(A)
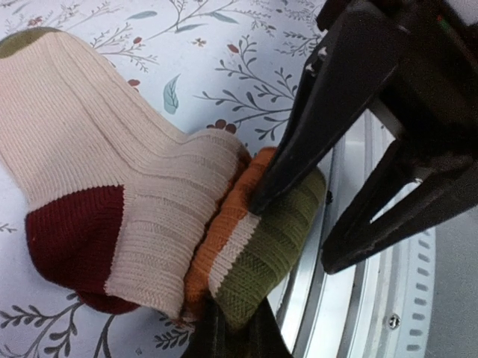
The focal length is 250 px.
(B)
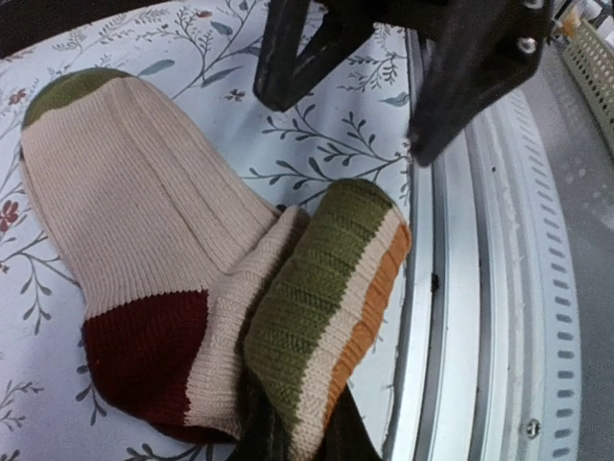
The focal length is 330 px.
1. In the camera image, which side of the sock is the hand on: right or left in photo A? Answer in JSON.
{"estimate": "right"}
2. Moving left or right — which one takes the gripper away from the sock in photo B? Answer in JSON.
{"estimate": "right"}
